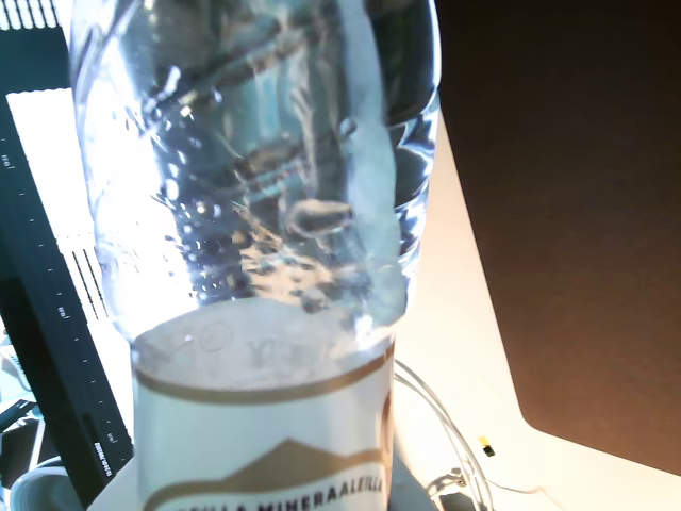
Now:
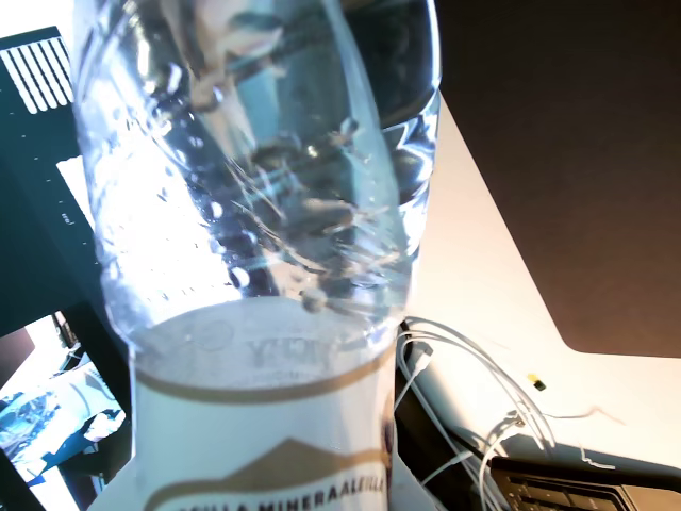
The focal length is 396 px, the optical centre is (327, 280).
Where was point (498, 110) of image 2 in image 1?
[502, 168]
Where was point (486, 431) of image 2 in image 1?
[427, 481]
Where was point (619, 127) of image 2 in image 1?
[622, 216]
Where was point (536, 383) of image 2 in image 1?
[486, 448]
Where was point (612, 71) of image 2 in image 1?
[626, 158]
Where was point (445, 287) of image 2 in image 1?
[414, 330]
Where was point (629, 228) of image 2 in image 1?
[610, 320]
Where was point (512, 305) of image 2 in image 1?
[477, 364]
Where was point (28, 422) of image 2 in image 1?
out of view
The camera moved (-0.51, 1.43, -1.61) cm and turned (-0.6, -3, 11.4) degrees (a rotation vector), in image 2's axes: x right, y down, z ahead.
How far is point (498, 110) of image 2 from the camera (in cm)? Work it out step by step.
Match in image 1: (502, 168)
Lens distortion: small
Without the rotation = (502, 168) rotated by (0.6, 3, -11.4) degrees = (501, 125)
Parallax in y = 125 - 110 = 15 px
Pixels from centre = 125 - 280 = -155 px
Depth = (focal length * move down - pixels from centre * move ahead) / parallax = (396 * 1.43 - (-155) * (-1.61)) / 15 = (566.28 - 249.55) / 15 = 316.73 / 15 = 21.1 cm
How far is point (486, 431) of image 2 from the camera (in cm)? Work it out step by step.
Match in image 1: (427, 481)
Lens distortion: small
Without the rotation = (427, 481) rotated by (0.6, 3, -11.4) degrees = (487, 453)
Parallax in y = 453 - 431 = 22 px
Pixels from centre = 453 - 280 = 173 px
Depth = (focal length * move down - pixels from centre * move ahead) / parallax = (396 * 1.43 - 173 * (-1.61)) / 22 = (566.28 - (-278.53)) / 22 = 844.81 / 22 = 38.4 cm
